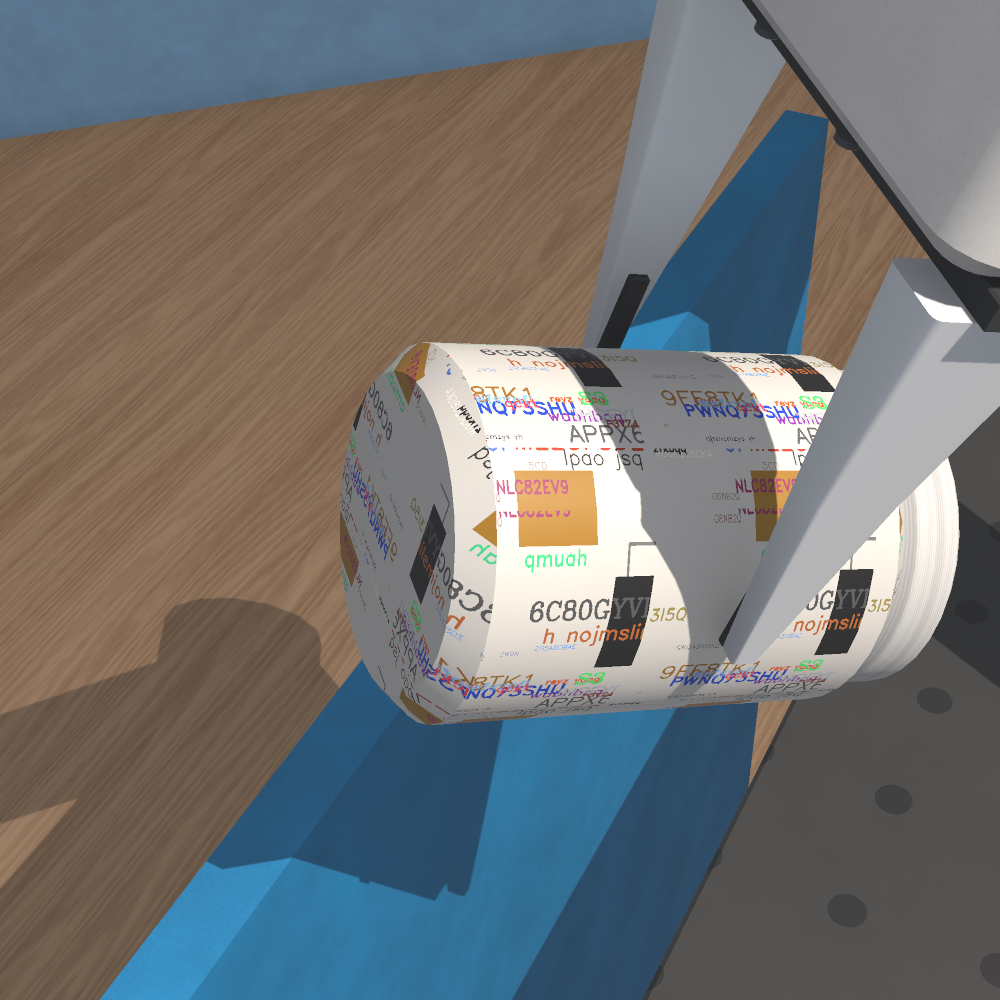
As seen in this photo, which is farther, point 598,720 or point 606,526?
point 598,720

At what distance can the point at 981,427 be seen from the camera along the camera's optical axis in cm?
74.8

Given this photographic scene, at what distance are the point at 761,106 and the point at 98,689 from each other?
4.752ft

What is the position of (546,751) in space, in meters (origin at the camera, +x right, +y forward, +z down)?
(0.018, 0.617, 0.095)

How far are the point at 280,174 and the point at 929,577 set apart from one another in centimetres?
219.4

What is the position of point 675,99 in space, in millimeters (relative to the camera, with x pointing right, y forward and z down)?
(36, 332, -81)

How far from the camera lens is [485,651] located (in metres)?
0.31

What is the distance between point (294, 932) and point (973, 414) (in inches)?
10.24

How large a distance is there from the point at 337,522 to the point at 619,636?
5.122 feet

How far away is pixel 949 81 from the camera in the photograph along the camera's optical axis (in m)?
0.24

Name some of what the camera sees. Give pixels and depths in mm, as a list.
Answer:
- jar (607, 533): 315 mm

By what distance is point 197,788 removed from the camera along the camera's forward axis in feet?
5.22

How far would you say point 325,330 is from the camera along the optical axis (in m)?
2.15

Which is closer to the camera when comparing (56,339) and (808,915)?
(808,915)

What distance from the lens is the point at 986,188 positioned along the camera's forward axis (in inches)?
9.40

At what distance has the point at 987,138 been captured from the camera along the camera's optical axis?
0.776ft

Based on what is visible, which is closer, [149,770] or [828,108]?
[828,108]

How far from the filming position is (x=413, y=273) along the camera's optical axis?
2.24 meters
